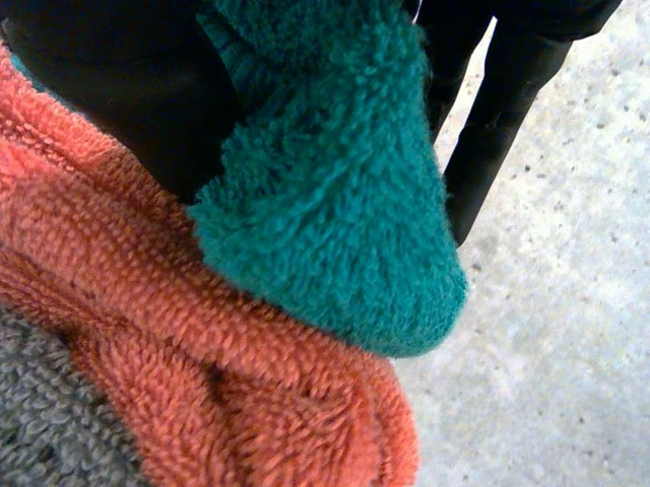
The distance of the surface at <532, 361> from the surface at <584, 383> is about 6.7 cm.
The distance of the surface at <485, 276> from the surface at <575, 448> is about 23.5 cm.
The distance of the surface at <587, 343> from the surface at <491, 246> is about 16.8 cm.
Looking through the camera, the surface at <603, 213> is about 50.0 cm away.
The estimated depth of the surface at <485, 276> from the camera is 50.2 cm.
